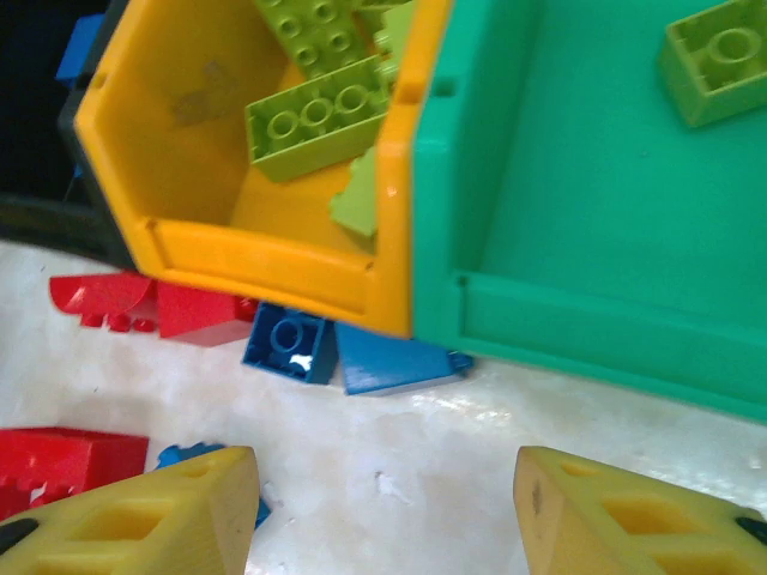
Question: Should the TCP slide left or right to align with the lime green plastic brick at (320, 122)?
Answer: Left!

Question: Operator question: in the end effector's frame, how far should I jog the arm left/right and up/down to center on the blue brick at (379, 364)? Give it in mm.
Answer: The alignment correction needed for the blue brick at (379, 364) in the gripper's frame is 2 mm left and 21 mm down.

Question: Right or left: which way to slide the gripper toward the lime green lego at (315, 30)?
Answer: Left.

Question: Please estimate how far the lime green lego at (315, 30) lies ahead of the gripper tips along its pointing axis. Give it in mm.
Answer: 159 mm in the pointing direction.

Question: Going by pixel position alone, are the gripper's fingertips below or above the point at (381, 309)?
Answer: In the image, the gripper's fingertips are below the point at (381, 309).

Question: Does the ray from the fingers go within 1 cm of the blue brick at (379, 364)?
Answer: No.

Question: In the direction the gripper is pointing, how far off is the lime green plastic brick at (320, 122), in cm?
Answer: That'd be 13.9 cm.

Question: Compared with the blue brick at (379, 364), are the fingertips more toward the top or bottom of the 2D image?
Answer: The fingertips are closer to the bottom edge than the blue brick at (379, 364).

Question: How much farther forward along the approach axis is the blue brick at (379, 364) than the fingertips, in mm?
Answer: Something like 68 mm.

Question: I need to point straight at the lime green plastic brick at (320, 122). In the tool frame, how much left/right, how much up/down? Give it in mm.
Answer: It's 26 mm left and 51 mm up in the gripper's frame.

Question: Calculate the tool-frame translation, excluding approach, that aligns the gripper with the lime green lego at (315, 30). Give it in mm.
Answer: In gripper coordinates, pointing the fingers straight at the lime green lego at (315, 30) calls for a shift of 29 mm left and 86 mm up.

